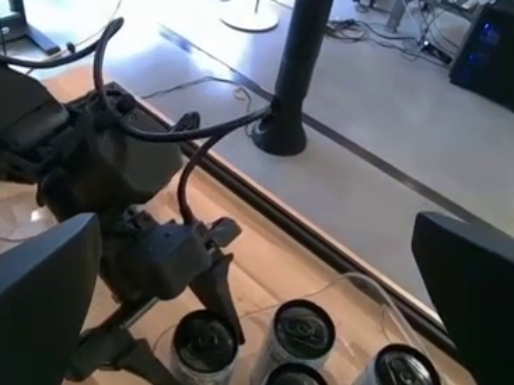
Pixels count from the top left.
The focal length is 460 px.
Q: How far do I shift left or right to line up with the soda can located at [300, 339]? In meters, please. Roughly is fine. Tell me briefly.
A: Best guess: 0.06 m right.
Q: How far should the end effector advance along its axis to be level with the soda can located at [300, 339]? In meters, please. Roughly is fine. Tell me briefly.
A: Roughly 0.21 m ahead of the tips.
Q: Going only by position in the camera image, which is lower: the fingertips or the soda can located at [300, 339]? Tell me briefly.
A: The soda can located at [300, 339] is lower in the camera image.
